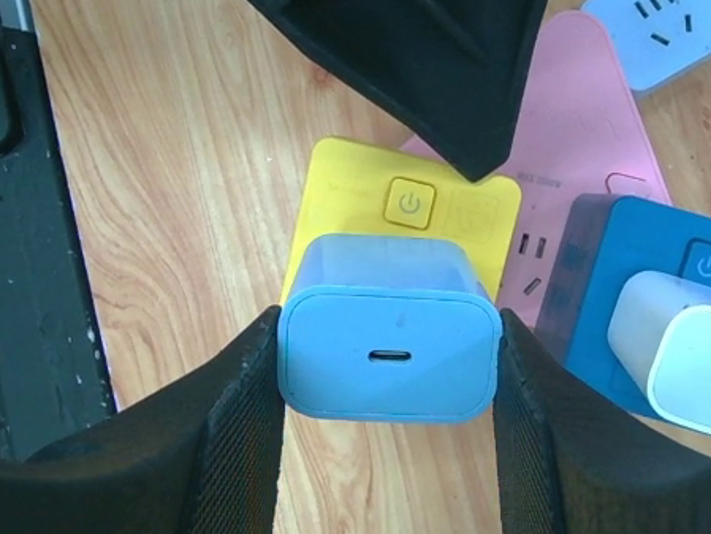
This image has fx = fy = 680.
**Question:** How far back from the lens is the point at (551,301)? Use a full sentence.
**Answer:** Relative to the camera, the point at (551,301) sits at a depth of 0.226 m.

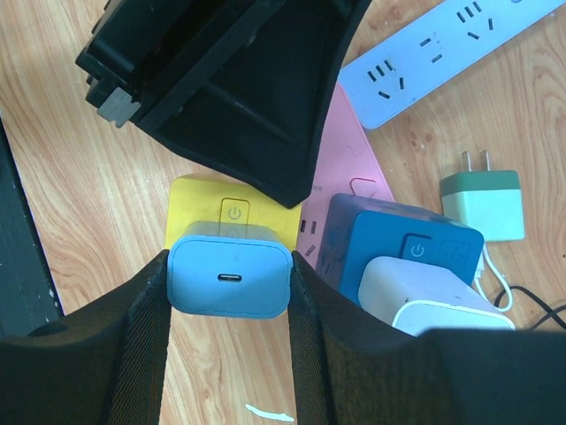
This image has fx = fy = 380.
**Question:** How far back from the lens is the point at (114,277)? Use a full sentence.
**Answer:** Relative to the camera, the point at (114,277) sits at a depth of 0.252 m.

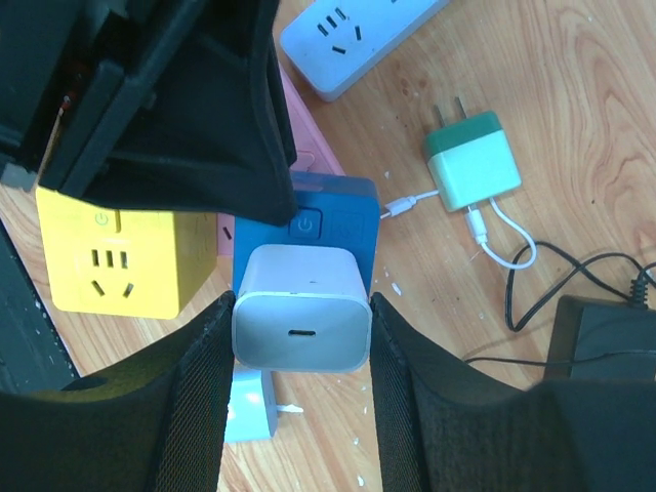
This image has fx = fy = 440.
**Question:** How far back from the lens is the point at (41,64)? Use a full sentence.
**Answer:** Relative to the camera, the point at (41,64) sits at a depth of 0.087 m.

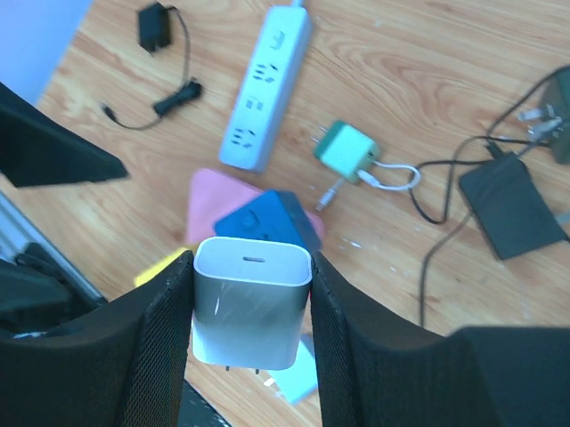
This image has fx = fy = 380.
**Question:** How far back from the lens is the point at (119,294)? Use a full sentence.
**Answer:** Relative to the camera, the point at (119,294) sits at a depth of 0.442 m.

